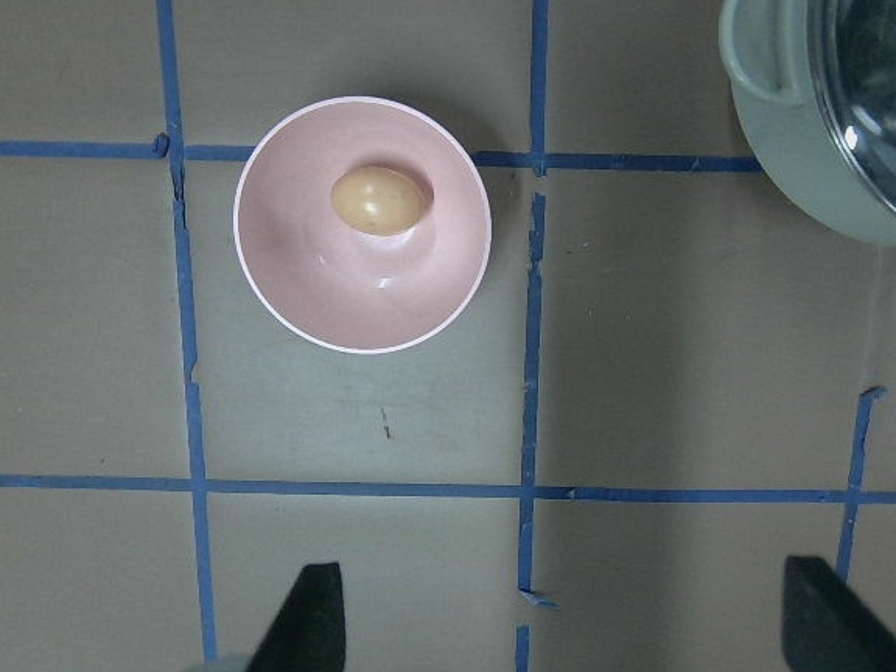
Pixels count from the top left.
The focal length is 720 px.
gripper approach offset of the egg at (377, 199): 30.0 centimetres
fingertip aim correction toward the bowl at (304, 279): 14.1 centimetres left and 5.2 centimetres up
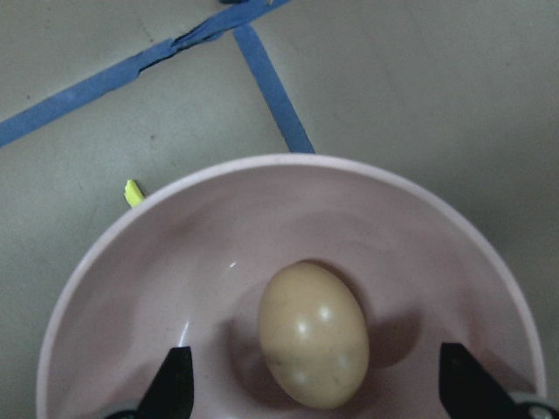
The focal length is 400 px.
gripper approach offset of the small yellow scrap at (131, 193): 2.9 centimetres
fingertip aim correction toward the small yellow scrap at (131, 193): 8.0 centimetres left and 6.3 centimetres up
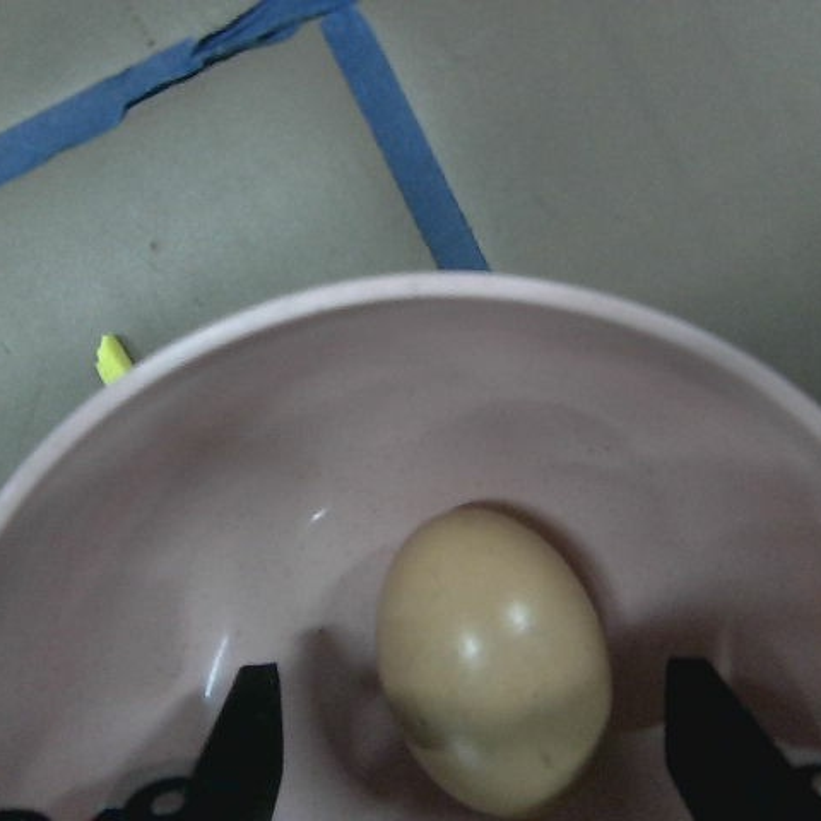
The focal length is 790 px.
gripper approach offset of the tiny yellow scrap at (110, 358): 1.8 centimetres
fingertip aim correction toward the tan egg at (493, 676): 0.3 centimetres right and 1.2 centimetres up
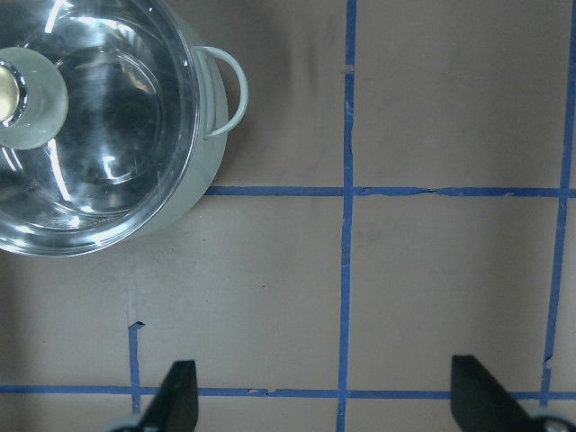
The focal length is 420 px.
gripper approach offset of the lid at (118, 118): 26.4 centimetres
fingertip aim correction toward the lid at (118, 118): 18.2 centimetres left and 13.1 centimetres up
